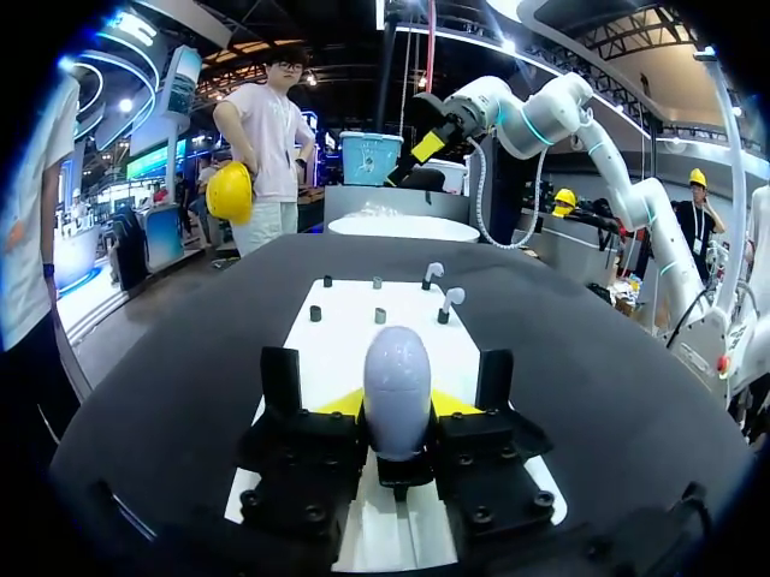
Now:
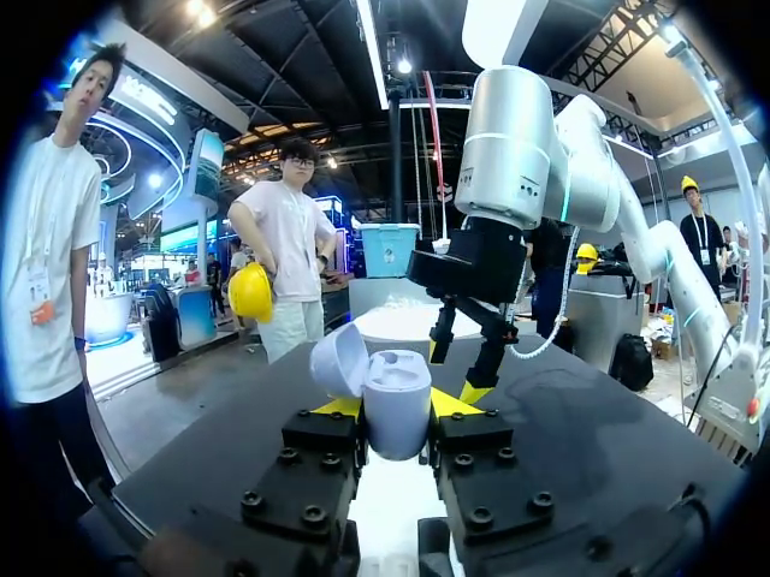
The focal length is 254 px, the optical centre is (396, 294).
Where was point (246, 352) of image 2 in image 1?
[212, 268]
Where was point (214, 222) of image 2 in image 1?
[183, 142]
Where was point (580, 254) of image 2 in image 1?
[559, 195]
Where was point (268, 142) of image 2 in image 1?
[246, 59]
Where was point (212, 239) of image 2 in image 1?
[180, 159]
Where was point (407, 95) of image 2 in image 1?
[406, 19]
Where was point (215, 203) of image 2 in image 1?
[188, 120]
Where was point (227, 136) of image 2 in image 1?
[207, 51]
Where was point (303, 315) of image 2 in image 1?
[281, 216]
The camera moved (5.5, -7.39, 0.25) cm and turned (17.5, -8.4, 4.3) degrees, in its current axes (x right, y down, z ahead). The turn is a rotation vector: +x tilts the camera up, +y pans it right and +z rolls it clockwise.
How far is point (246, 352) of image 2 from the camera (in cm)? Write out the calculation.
Match in image 1: (212, 268)
Lens distortion: too large to triangulate
Estimated depth ≈ 250.3 cm
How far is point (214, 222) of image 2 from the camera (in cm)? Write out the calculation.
Match in image 1: (183, 142)
Lens distortion: too large to triangulate
Estimated depth ≈ 467.3 cm
